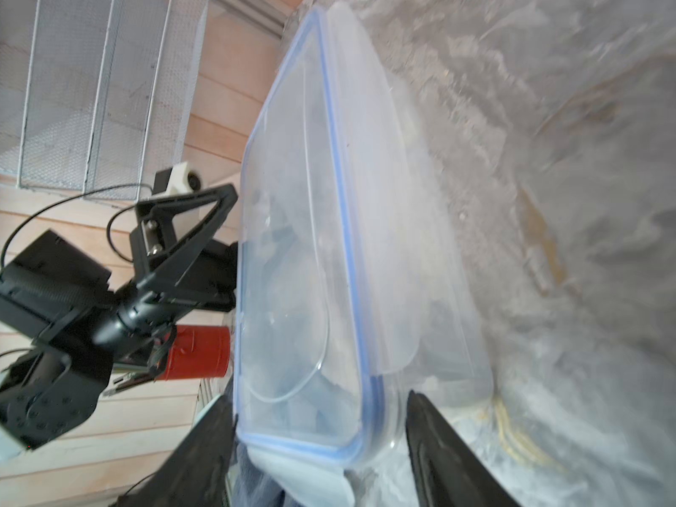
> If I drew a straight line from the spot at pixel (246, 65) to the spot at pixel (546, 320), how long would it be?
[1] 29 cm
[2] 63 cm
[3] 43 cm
[2]
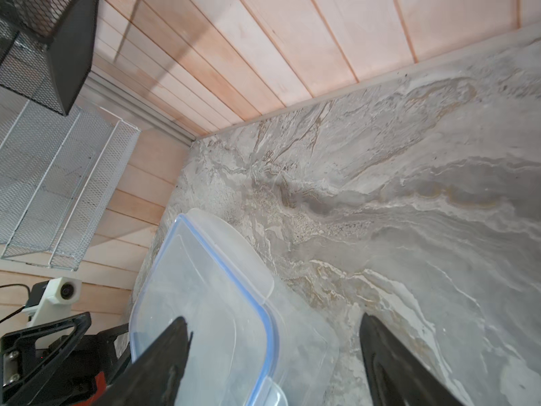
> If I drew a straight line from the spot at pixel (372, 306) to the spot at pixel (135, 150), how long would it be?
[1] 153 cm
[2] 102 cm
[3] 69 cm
[3]
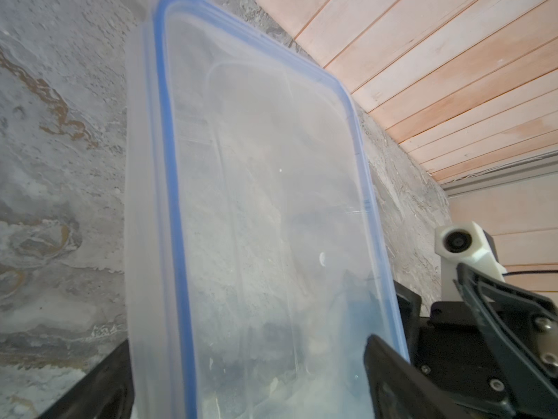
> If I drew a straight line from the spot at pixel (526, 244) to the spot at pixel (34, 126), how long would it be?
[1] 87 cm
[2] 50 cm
[1]
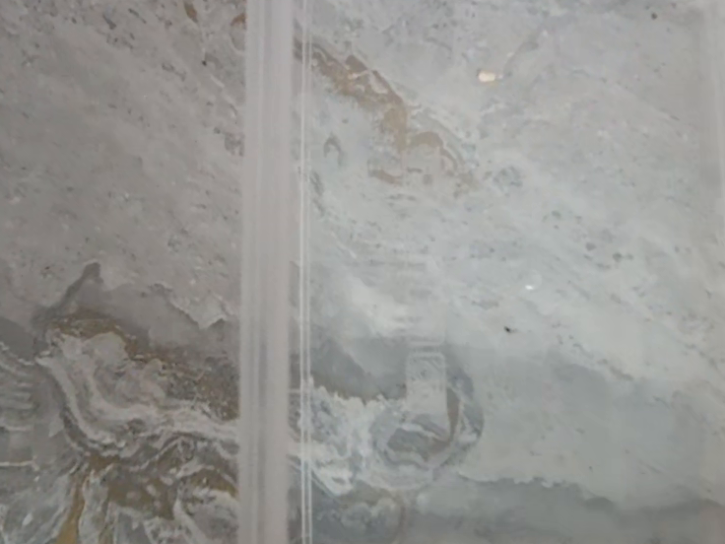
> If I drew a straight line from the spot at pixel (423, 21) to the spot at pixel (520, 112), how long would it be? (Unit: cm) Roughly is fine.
3 cm
